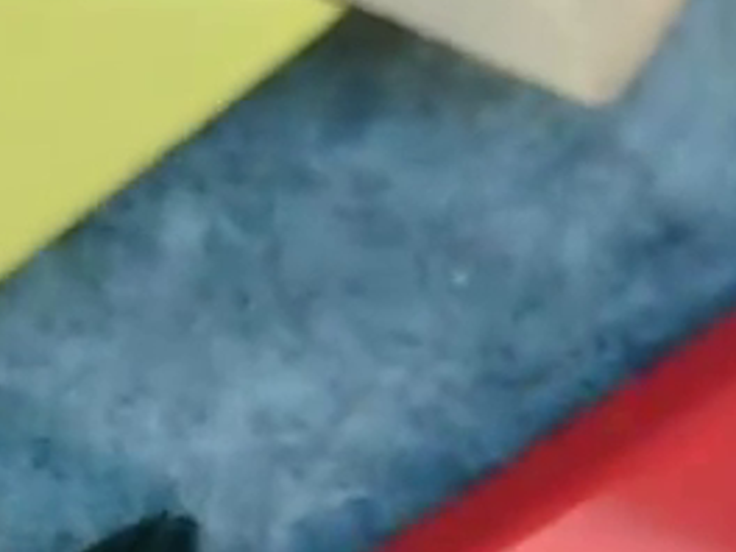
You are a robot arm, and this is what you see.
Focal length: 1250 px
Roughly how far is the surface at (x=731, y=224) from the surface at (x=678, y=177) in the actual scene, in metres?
0.006 m
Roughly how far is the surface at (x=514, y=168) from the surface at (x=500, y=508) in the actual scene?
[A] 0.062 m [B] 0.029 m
B
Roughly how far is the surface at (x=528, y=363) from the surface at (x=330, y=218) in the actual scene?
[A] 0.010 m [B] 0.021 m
B
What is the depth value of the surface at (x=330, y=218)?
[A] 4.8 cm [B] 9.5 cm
B
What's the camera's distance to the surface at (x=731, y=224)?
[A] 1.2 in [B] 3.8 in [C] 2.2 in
B
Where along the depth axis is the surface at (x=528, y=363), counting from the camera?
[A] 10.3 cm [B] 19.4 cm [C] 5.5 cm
A
